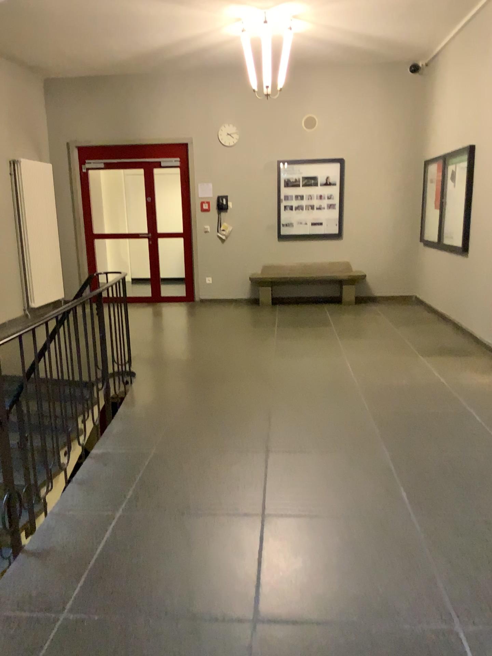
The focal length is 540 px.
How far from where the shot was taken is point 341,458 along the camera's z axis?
3131 millimetres

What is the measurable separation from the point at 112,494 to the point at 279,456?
966mm

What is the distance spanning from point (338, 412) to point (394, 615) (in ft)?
6.46

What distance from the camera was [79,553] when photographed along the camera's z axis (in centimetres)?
230

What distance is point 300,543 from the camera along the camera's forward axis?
2.34 meters

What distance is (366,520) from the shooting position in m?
2.51

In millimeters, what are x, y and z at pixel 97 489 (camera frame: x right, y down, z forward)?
(-773, 884, 2846)

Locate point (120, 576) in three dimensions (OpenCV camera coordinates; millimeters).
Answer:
(-492, 1011, 2146)

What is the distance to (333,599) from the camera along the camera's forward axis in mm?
1995

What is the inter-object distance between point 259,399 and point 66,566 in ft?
6.93

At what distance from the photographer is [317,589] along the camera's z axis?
6.74 ft

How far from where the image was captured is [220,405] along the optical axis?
402cm

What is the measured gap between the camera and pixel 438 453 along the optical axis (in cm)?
316

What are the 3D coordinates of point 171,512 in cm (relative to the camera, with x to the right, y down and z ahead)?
(-35, 92, 260)

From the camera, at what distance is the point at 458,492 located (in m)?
2.73

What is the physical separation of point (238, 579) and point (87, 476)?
122 centimetres

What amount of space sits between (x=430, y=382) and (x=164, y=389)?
7.13 feet
